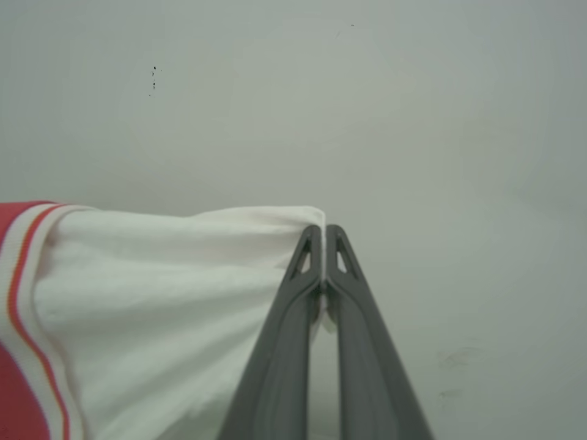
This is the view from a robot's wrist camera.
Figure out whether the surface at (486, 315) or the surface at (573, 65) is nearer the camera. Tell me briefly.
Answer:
The surface at (573, 65) is in front.
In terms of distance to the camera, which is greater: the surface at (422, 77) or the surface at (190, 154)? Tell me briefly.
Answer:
My answer is the surface at (190, 154).
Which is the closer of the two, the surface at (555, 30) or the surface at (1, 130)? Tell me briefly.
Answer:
Closer: the surface at (555, 30)
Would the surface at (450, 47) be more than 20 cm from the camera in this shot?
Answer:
Yes.
